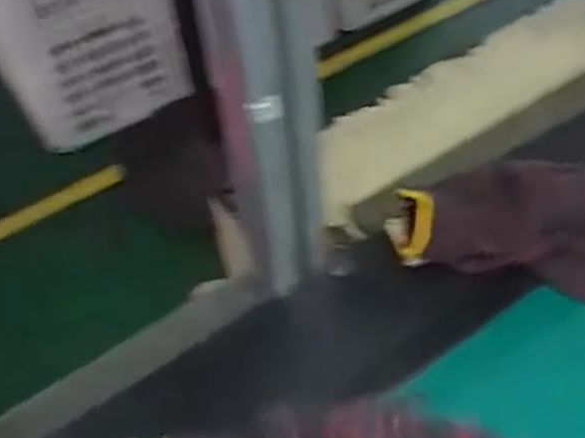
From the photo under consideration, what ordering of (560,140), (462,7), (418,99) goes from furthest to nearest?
(462,7) → (418,99) → (560,140)

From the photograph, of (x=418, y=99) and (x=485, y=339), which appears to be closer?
(x=485, y=339)

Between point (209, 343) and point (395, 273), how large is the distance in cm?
13.3

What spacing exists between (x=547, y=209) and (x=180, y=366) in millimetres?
258

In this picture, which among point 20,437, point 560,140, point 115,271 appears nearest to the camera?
point 20,437

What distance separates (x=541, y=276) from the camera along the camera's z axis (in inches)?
19.51

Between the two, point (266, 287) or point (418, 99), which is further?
point (418, 99)

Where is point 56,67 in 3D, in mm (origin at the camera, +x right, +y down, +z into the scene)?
(-454, -294, 1497)

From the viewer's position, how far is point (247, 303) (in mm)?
515

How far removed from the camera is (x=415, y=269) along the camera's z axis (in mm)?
512

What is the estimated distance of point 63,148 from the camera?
1672 millimetres

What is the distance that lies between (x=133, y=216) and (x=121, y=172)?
0.101m

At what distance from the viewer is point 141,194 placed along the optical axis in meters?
1.647

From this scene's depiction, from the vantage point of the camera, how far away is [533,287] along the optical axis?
1.627 ft

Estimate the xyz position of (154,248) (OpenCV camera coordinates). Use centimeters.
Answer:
(-30.3, 6.5, 169.7)

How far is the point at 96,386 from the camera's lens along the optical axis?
485mm

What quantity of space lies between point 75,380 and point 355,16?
1607 millimetres

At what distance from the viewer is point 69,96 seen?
1.572m

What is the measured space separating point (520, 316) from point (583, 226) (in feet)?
0.238

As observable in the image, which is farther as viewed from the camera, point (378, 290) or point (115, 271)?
point (115, 271)

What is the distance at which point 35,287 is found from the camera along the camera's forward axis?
175.1 cm

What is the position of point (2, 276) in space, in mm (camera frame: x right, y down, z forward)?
(-640, 128, 1732)

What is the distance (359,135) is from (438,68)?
108 millimetres
